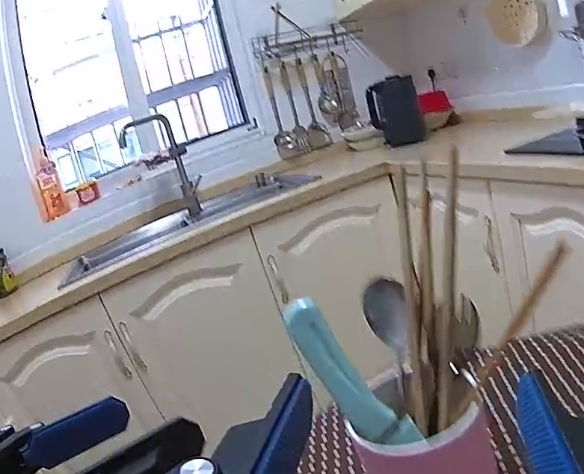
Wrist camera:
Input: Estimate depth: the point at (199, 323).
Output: 1.16 m
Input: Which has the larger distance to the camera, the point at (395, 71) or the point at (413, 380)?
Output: The point at (395, 71)
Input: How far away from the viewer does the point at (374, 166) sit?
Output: 1.27 m
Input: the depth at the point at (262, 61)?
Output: 1.69 m
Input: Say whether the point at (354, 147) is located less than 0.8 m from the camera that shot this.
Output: No
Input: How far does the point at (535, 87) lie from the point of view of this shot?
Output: 1.32 m
